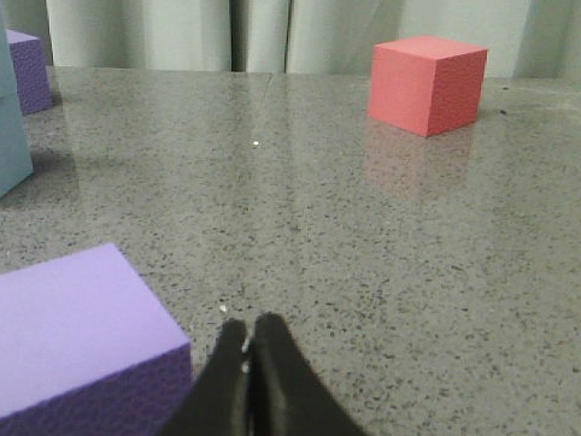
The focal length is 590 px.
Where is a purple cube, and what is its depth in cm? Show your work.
Position in the image: (27, 48)
Opposite edges: (23, 34), (38, 111)
Size in the image = √((38 − 23)² + (111 − 34)²) = 78 px
Real size ≈ 6.3 cm
Depth = focal length × real size / size in the image = 590 × 6.3 / 78 = 47.7 cm
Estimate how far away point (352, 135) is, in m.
0.457
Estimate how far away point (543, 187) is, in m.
0.372
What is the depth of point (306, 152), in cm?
42.5
